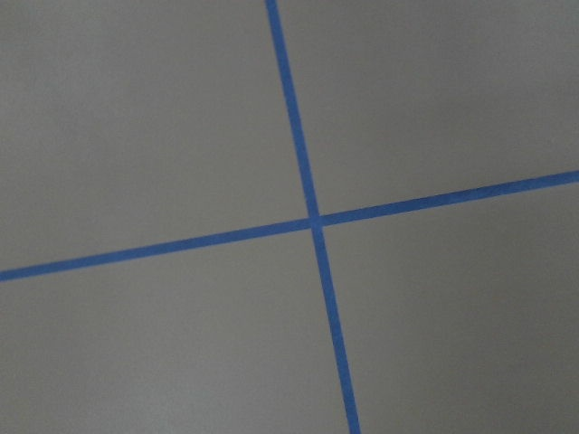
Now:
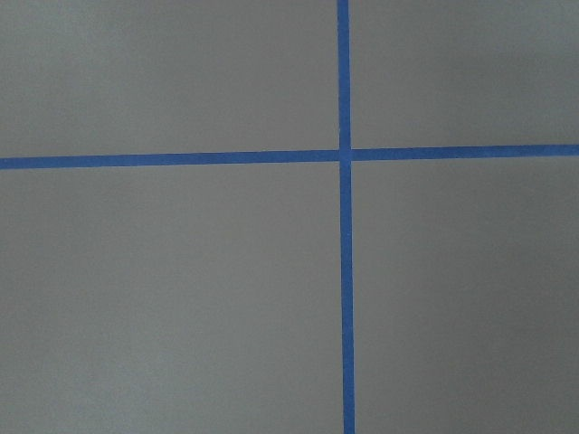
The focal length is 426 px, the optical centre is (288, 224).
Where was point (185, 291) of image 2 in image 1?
[194, 340]
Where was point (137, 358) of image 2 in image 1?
[156, 410]
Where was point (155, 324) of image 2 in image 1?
[169, 375]
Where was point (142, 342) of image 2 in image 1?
[159, 393]
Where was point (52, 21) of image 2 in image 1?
[30, 87]
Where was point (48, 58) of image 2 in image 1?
[31, 125]
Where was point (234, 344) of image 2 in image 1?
[249, 387]
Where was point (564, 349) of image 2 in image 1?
out of view
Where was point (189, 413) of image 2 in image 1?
out of view
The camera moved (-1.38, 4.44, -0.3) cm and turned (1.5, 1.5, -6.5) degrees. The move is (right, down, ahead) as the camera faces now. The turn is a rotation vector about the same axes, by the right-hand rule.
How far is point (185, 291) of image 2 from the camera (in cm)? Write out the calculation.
In image 1: (194, 340)
Lens distortion: small
With the camera's turn undone = (194, 340) rotated by (-1.5, -1.5, 6.5) degrees = (168, 341)
Disparity in y = 341 - 291 = 50 px
Pixels from centre = 341 - 224 = 117 px
Depth = (focal length · move down - pixels from centre · move ahead) / disparity = (426 · 4.44 - 117 · (-0.3)) / 50 = (1891.44 - (-35.1)) / 50 = 1926.54 / 50 = 38.5 cm
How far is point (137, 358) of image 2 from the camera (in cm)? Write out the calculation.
In image 1: (156, 410)
Lens distortion: small
With the camera's turn undone = (156, 410) rotated by (-1.5, -1.5, 6.5) degrees = (121, 408)
Disparity in y = 408 - 358 = 50 px
Pixels from centre = 408 - 224 = 184 px
Depth = (focal length · move down - pixels from centre · move ahead) / disparity = (426 · 4.44 - 184 · (-0.3)) / 50 = (1891.44 - (-55.2)) / 50 = 1946.64 / 50 = 38.9 cm
